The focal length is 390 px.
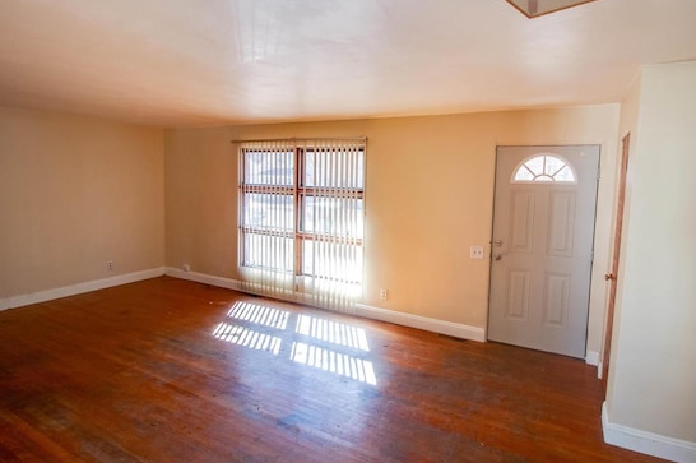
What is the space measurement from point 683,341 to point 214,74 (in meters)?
3.58

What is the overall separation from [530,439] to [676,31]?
2.54m

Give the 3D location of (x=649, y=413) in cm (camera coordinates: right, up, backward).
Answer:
(194, -117, -245)

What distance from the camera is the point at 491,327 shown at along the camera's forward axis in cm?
421

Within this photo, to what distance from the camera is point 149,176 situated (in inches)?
255

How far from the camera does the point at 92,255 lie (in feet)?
19.1

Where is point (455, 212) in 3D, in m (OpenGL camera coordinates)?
(1.19, 0.21, -4.26)

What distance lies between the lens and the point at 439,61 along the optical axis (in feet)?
7.81

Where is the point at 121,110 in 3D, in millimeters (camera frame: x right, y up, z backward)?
(-2652, 1430, -4732)

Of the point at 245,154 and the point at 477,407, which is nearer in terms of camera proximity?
the point at 477,407

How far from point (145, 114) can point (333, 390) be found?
4024 millimetres

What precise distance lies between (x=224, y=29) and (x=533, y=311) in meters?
3.72

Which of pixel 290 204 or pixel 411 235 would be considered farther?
pixel 290 204

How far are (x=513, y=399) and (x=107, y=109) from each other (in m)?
5.20

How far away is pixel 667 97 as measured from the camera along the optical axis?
7.36 feet

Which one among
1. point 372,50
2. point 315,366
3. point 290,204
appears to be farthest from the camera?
point 290,204

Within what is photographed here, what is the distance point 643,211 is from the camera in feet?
7.69

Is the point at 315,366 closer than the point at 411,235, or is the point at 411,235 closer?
the point at 315,366

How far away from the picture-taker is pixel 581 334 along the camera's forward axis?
377 cm

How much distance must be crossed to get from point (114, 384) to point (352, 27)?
3.28m

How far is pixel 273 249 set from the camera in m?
5.63

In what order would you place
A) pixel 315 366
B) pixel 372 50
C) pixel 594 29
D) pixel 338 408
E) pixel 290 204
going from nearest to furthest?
pixel 594 29
pixel 372 50
pixel 338 408
pixel 315 366
pixel 290 204

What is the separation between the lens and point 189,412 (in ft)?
9.65
